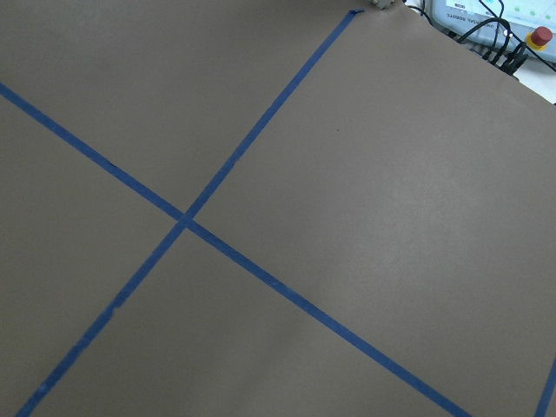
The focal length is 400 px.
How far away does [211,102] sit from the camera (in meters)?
0.445

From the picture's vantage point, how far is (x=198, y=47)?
0.466 meters

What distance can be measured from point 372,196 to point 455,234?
0.327 ft

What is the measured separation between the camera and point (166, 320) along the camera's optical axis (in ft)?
1.198

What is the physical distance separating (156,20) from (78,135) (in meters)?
0.169

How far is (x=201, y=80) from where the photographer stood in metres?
0.452

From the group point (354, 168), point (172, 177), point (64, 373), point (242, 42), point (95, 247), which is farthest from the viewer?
point (242, 42)

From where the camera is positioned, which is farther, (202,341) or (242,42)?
(242,42)

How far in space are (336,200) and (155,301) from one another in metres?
0.208

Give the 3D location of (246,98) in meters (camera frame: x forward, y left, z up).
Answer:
(0.453, 0.037, 0.123)

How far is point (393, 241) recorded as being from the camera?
0.424m

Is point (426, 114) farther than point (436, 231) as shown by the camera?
Yes

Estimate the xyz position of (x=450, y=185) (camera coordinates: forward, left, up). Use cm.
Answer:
(45.6, -19.5, 2.5)

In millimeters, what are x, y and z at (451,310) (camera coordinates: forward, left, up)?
(409, -175, -105)

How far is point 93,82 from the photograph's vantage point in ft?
1.416

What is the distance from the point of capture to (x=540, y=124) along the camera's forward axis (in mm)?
504

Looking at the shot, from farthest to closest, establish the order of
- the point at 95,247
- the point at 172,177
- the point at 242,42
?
the point at 242,42
the point at 172,177
the point at 95,247

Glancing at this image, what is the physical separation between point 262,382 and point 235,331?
5.1 centimetres

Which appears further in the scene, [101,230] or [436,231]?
[436,231]

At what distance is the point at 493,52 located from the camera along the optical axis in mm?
632

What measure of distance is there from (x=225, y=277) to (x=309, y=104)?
219 mm

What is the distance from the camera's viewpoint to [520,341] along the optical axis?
409 millimetres

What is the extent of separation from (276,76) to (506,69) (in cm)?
37.3
